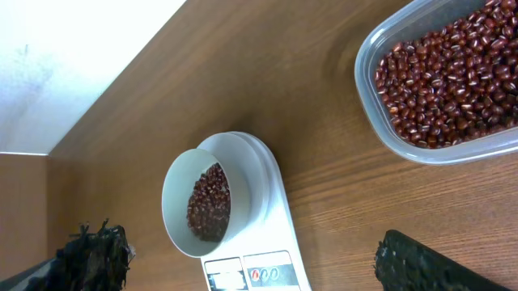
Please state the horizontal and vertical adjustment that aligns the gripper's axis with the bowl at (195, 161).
It's 7.8 centimeters left and 8.4 centimeters down in the gripper's frame.
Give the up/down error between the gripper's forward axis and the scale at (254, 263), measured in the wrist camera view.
Move 18.9 centimeters down.
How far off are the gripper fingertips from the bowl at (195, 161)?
The gap is 24.6 centimeters.
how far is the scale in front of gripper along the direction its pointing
15.6 centimeters in the pointing direction.
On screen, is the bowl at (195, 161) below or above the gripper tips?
The bowl at (195, 161) appears above the gripper tips in the photo.
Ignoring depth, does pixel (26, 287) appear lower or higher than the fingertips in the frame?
Pixel (26, 287) is lower in the frame.
